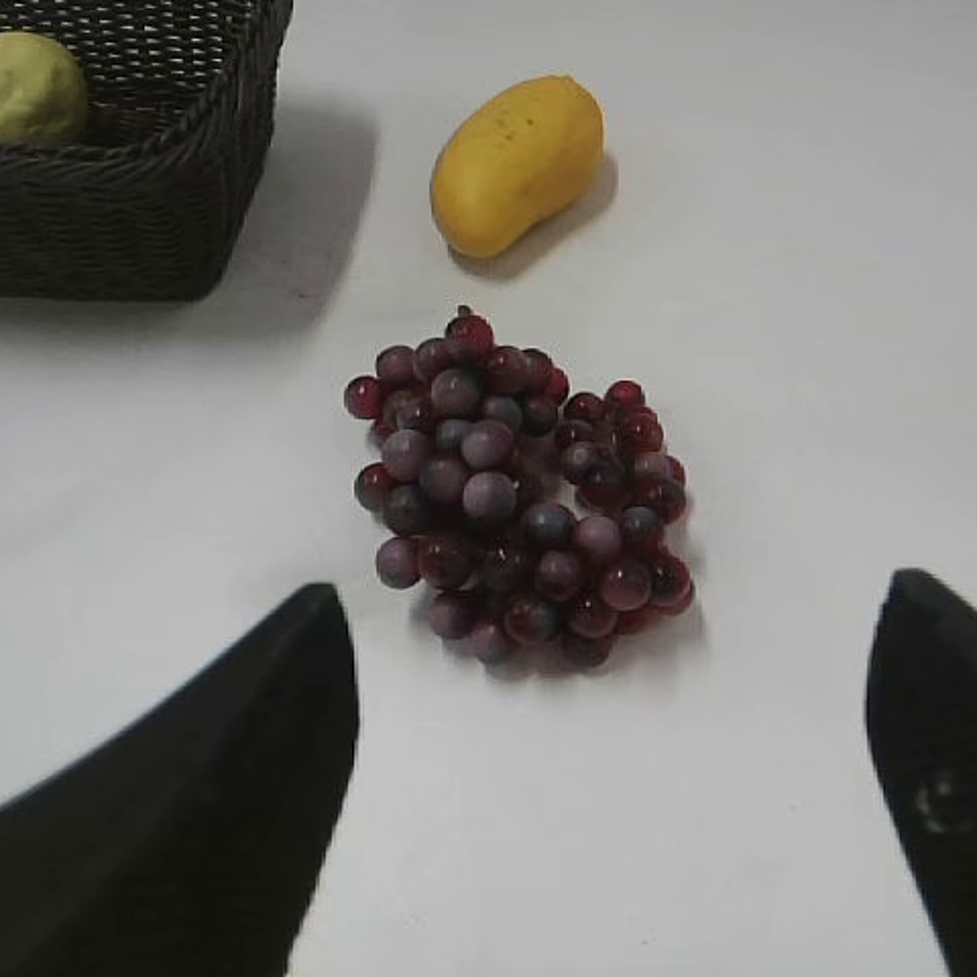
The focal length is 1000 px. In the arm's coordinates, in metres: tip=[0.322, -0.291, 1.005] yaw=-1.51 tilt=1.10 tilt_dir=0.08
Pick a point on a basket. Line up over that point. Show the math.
Basket: pixel (127, 204)
Spot straight below the gripper: below the image
Error right in the image ≈ -0.207 m
Error up in the image ≈ 0.293 m
Image right, in the arm's axes = (cos(yaw), sin(yaw)) = (cos(-1.51), sin(-1.51)) = (0.061, -0.998)
Image up, in the arm's axes = (-sin(yaw), cos(yaw)) = (0.998, 0.061)
Move = error right × image right + error up × image up = -0.207 × (0.061, -0.998) + 0.293 × (0.998, 0.061) = (0.280, 0.224) m
Goal = tip + move = (0.322, -0.291) + (0.280, 0.224) = (0.602, -0.067) m
Length of the move = √(0.280² + 0.224²) = 0.359 m
Lined up already (within 0.02 m)? 0.359 ≥ 0.02, so no
